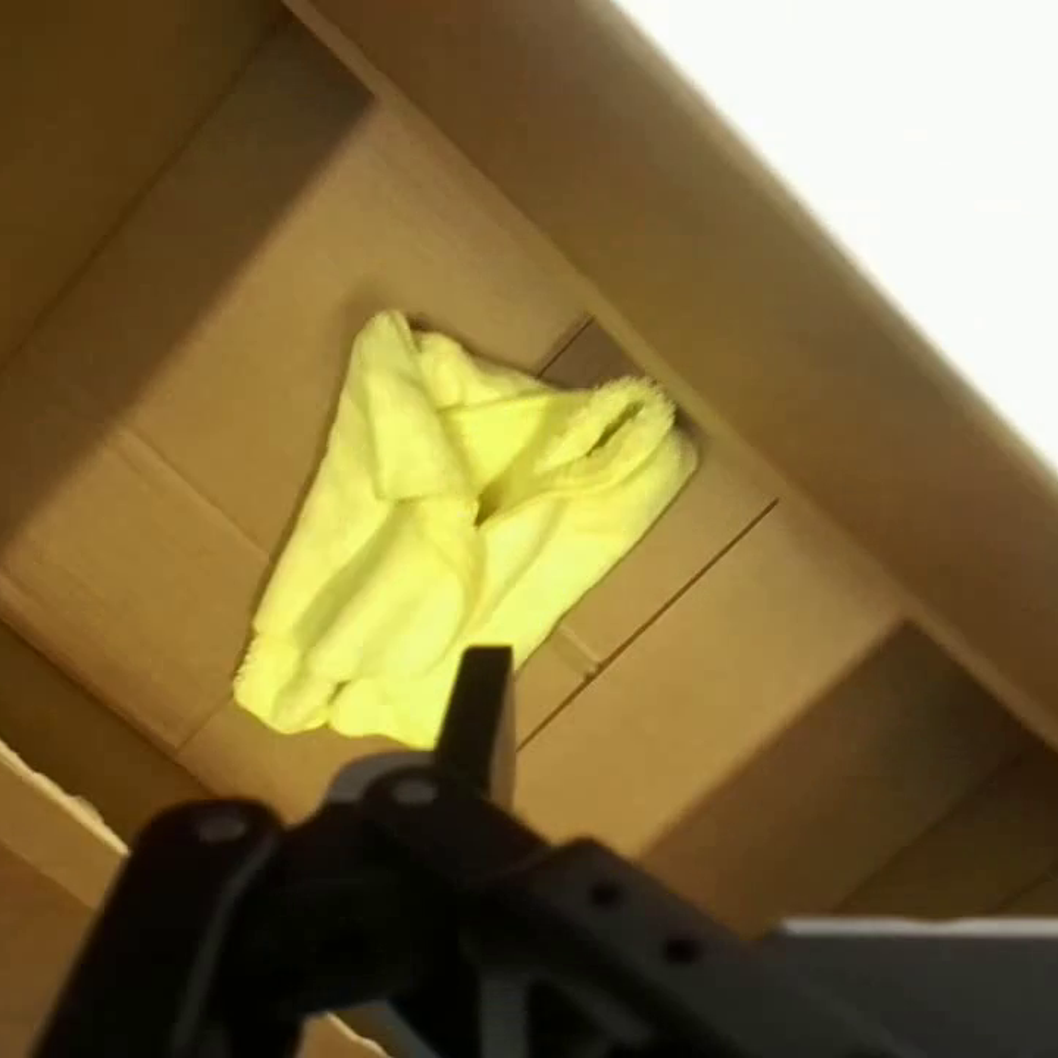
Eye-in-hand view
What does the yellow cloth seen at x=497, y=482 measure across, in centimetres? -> Roughly 12.0 cm
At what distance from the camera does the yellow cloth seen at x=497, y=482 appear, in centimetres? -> Roughly 42.6 cm
